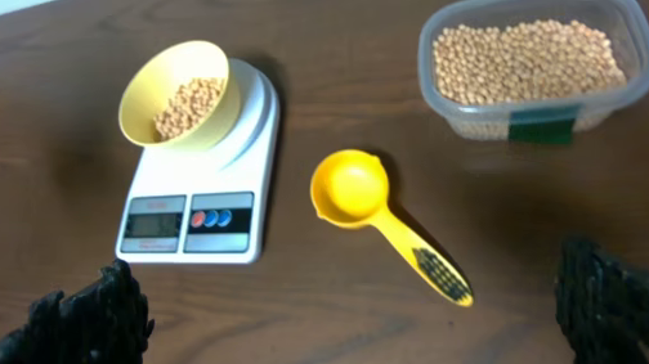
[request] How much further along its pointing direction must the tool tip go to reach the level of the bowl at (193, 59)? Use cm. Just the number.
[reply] 34.8
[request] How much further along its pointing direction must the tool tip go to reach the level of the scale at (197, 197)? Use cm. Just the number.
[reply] 26.7
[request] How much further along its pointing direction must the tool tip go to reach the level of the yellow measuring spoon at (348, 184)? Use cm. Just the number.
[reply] 24.2
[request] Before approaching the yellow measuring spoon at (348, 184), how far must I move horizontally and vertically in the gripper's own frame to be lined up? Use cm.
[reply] right by 1.0, down by 11.3
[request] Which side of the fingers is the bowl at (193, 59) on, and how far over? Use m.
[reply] left by 0.146
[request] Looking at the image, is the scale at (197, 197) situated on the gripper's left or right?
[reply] left
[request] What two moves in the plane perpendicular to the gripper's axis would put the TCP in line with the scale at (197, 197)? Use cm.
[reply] left by 13.2, down by 14.2
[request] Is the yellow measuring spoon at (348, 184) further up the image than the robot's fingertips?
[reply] yes
